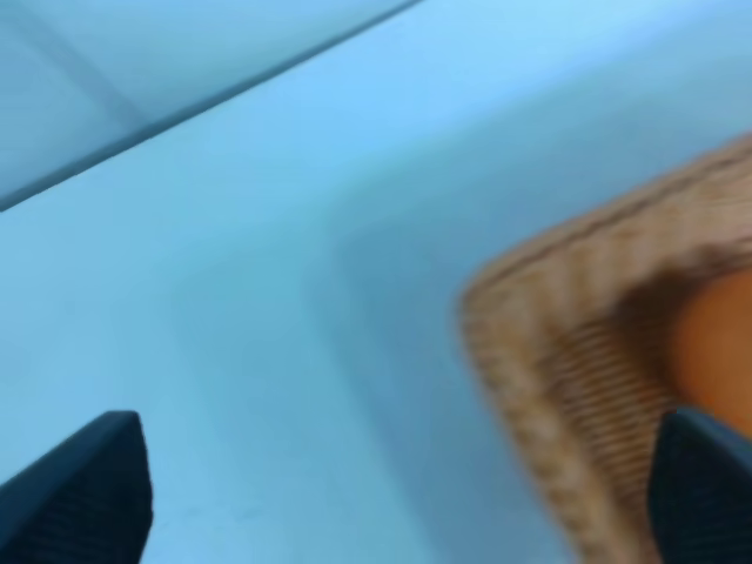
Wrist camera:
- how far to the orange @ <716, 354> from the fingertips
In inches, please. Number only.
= 10.0
